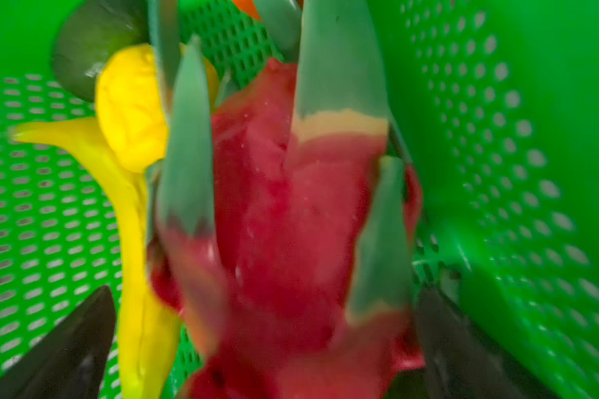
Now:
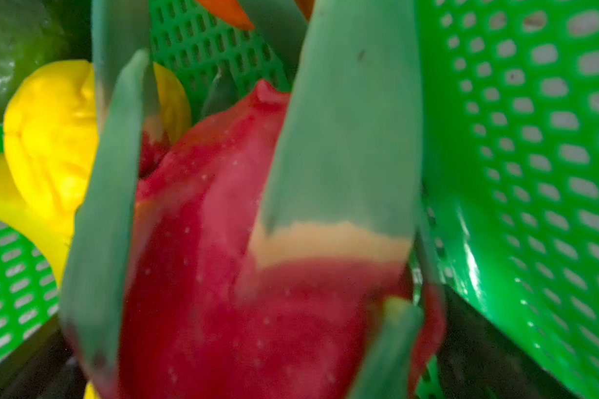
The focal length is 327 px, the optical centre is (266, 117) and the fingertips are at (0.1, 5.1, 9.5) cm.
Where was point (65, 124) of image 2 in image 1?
[135, 77]
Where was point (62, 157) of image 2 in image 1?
[132, 100]
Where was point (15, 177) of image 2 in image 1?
[101, 119]
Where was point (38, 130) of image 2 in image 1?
[118, 83]
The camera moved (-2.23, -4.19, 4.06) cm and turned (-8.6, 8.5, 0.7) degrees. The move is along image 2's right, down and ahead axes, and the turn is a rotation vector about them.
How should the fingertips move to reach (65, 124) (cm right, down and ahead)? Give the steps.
Match in image 1: (135, 77)
Lens distortion: small
Without the rotation = (135, 77) rotated by (8.6, -8.5, -0.7) degrees = (68, 23)
Parallax in y = 23 − 124 = -101 px
Pixels from centre = 23 − 117 = -94 px
Depth = (focal length × move down − pixels from centre × move ahead) ÷ parallax = (327 × (-4.19) − (-94) × 4.06) ÷ (-101) = (-1370.13 − (-381.64)) ÷ (-101) = -988.49 ÷ (-101) = 9.8 cm
Right of the camera = (x − centre x) × depth ÷ focal length = (65 − 266) × 9.8 ÷ 327 = -6.0 cm
Down from the camera = (y − centre y) × depth ÷ focal length = (124 − 117) × 9.8 ÷ 327 = 0.2 cm
Offset = (right, down, depth) − fingertips = (-6.0, 0.2, 9.8) − (0.1, 5.1, 9.5) = (-6.1, -4.9, 0.3) cm
Would the fingertips close on that exact spot? no
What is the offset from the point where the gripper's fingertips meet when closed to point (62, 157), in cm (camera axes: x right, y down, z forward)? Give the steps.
Match in image 1: (132, 100)
Lens distortion: small
Without the rotation = (132, 100) rotated by (8.6, -8.5, -0.7) degrees = (67, 49)
Parallax in y = 49 − 157 = -108 px
Pixels from centre = 49 − 117 = -68 px
Depth = (focal length × move down − pixels from centre × move ahead) ÷ parallax = (327 × (-4.19) − (-68) × 4.06) ÷ (-108) = (-1370.13 − (-276.08)) ÷ (-108) = -1094.05 ÷ (-108) = 10.1 cm
Right of the camera = (x − centre x) × depth ÷ focal length = (62 − 266) × 10.1 ÷ 327 = -6.3 cm
Down from the camera = (y − centre y) × depth ÷ focal length = (157 − 117) × 10.1 ÷ 327 = 1.2 cm
Offset = (right, down, depth) − fingertips = (-6.3, 1.2, 10.1) − (0.1, 5.1, 9.5) = (-6.4, -3.9, 0.6) cm
Would the fingertips close on that exact spot? no
